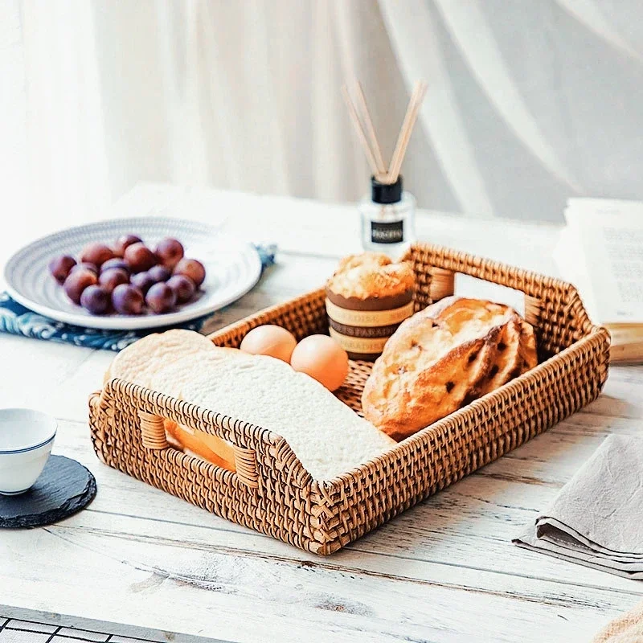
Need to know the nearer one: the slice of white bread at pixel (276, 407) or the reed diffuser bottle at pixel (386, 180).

The slice of white bread

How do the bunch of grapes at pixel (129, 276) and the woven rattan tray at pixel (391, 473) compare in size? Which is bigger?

The woven rattan tray

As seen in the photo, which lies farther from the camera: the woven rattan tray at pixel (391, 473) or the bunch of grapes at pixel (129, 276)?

The bunch of grapes

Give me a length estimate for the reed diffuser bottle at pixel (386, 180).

0.2 m

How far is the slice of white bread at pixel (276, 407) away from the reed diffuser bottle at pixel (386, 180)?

0.5 m

